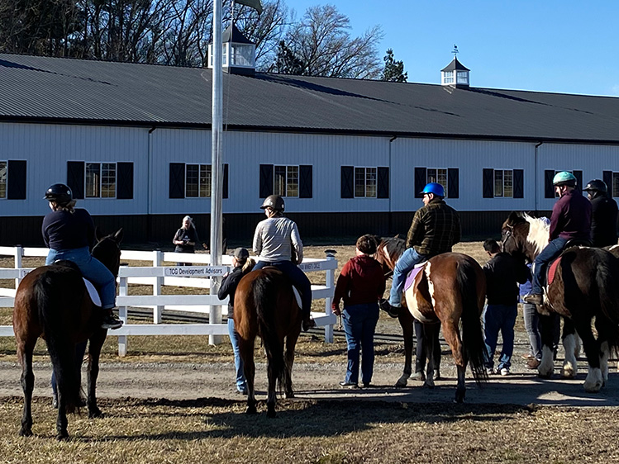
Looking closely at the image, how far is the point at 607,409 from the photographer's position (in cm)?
939

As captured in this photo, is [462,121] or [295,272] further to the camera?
[462,121]

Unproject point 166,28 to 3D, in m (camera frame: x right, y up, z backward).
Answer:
(-9.19, 13.10, -62.78)

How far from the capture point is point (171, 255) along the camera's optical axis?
16.6 meters

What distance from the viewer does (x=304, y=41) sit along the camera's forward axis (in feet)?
248

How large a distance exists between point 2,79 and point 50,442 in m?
29.7

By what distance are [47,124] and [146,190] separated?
4.07 meters

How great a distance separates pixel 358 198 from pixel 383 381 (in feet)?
89.3

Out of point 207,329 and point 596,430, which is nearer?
point 596,430

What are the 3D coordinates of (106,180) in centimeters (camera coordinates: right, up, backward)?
(-692, 176, -3322)

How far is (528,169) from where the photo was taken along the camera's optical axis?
1662 inches

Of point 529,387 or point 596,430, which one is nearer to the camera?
point 596,430

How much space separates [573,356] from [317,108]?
29.8 m

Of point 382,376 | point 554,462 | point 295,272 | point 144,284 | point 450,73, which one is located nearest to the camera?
point 554,462

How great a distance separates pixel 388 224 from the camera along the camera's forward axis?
3876cm

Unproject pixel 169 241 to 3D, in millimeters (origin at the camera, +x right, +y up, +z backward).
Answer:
(-4867, -329, -33825)

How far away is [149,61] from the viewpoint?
60.9m

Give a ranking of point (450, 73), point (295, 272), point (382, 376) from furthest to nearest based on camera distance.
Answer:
point (450, 73) > point (382, 376) > point (295, 272)

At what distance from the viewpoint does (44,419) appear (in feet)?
29.6

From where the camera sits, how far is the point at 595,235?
11998 millimetres

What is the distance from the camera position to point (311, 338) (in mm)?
14344

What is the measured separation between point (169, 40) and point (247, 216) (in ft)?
101

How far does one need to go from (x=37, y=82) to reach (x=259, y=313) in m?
29.2
